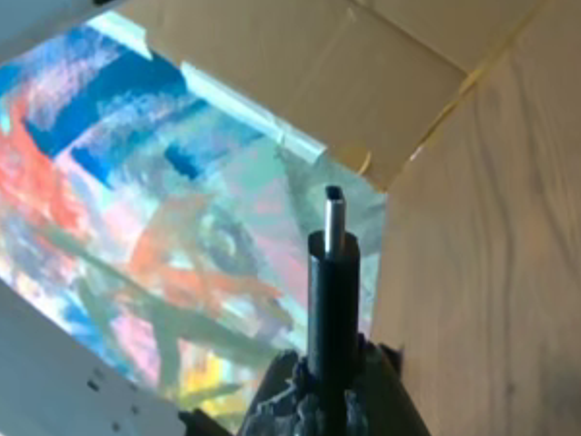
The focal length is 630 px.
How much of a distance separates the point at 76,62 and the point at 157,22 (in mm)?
152

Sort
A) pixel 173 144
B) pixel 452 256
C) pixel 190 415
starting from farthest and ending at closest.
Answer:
pixel 173 144
pixel 452 256
pixel 190 415

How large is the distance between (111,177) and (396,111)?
0.464 meters

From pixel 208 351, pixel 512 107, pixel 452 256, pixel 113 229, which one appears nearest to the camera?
pixel 452 256

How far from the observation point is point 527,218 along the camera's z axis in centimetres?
49.0

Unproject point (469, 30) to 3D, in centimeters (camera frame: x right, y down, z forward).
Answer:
(21.9, -22.9, 74.2)

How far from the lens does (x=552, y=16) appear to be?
655mm

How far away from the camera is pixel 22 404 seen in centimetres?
35.3

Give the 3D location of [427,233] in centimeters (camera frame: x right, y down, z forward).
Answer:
(14.5, 1.6, 66.5)

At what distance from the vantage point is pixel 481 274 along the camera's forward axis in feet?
1.689

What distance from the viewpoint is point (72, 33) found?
0.870 metres

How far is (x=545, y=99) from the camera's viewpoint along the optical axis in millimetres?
568

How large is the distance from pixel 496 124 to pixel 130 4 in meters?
0.497

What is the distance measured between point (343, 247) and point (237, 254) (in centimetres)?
95.5

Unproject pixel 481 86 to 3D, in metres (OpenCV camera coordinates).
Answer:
(0.234, -0.161, 0.749)

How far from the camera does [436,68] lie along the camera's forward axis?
78.0 cm

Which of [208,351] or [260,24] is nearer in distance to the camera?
[260,24]

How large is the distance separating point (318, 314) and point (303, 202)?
2.829ft

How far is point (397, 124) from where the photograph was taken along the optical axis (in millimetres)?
836

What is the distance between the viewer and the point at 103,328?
3.968 ft

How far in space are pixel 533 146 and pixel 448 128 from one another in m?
0.243

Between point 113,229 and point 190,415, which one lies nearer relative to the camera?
point 190,415
